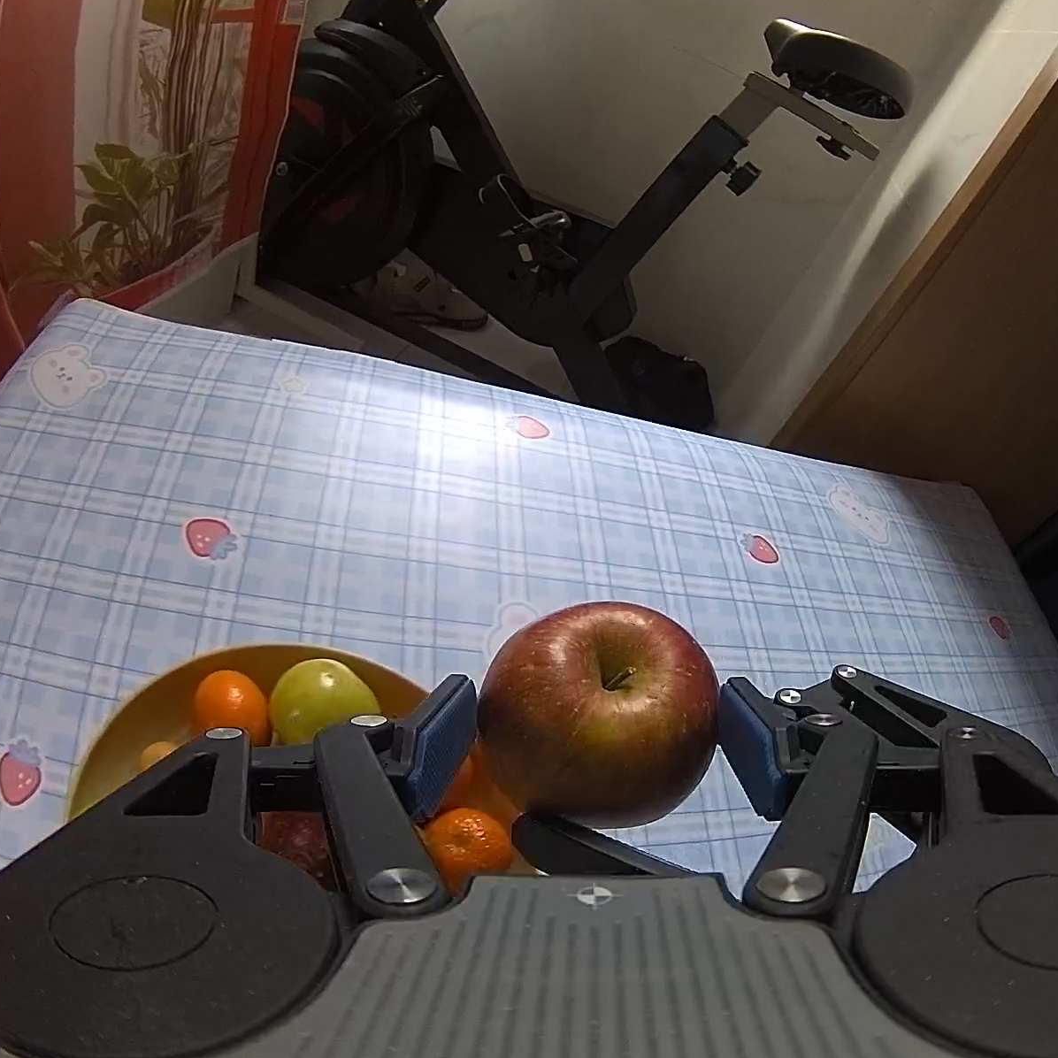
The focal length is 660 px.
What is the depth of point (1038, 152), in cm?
44.5
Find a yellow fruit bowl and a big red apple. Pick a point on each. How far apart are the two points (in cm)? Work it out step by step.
Yellow fruit bowl: at (114, 731), depth ≈ 20.3 cm
Big red apple: at (600, 714), depth ≈ 14.1 cm
Offset in the image plane ≈ 20.2 cm
Depth offset = 20.3 - 14.1 = 6.2 cm
Total distance = √(offset in the image plane² + depth offset²) = √(20.2² + 6.2²) = 21.1 cm
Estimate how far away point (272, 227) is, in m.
1.017
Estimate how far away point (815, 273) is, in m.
1.071
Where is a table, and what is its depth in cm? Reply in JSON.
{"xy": [344, 500], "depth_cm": 35.1}
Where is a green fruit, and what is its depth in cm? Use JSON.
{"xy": [323, 699], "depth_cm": 23.8}
